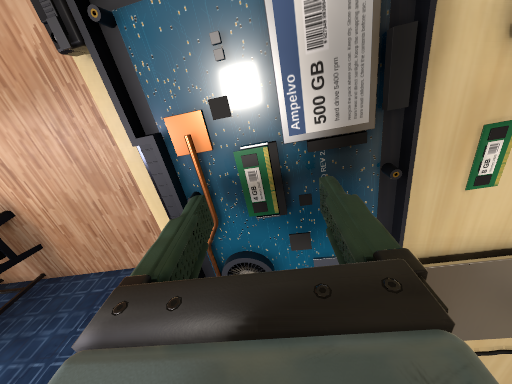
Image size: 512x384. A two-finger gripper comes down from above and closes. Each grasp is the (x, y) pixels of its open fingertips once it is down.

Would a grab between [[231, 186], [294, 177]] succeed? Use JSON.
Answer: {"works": true}

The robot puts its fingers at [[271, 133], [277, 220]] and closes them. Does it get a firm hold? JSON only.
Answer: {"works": true}

